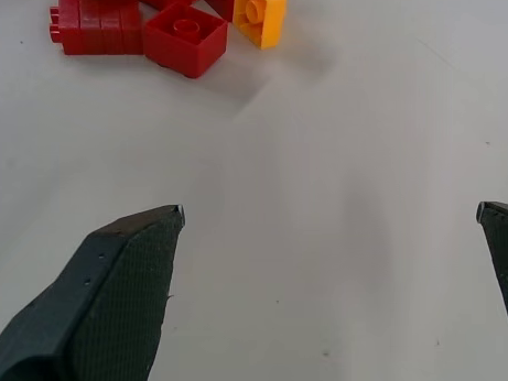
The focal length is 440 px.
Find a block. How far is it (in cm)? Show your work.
Position in the image: (183, 37)
Edge pixels: (145, 24), (221, 54)
Span in the image = √((221 − 145)² + (54 − 24)²) = 82 px
Physical span ≈ 3.8 cm
Distance = focal length × physical span ÷ span in the image = 440 × 3.8 ÷ 82 = 20.4 cm
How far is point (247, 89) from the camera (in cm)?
23.0
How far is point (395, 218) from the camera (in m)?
0.194
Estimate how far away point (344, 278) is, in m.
0.170
